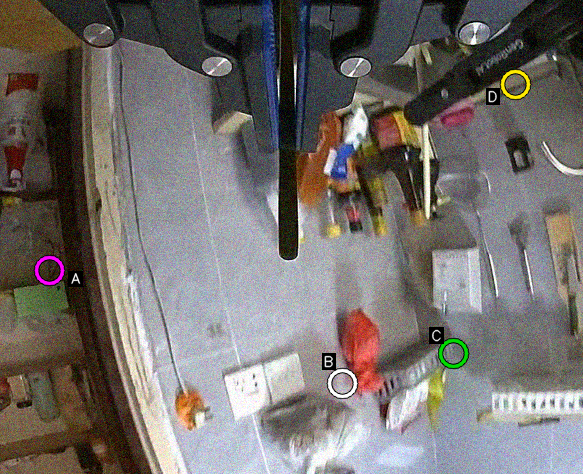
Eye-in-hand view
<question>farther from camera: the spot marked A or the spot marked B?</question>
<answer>spot marked A</answer>
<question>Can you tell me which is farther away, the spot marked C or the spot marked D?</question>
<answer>spot marked C</answer>
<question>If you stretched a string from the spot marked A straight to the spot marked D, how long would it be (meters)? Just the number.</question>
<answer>1.94</answer>
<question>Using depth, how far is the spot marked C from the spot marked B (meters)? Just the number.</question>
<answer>0.36</answer>
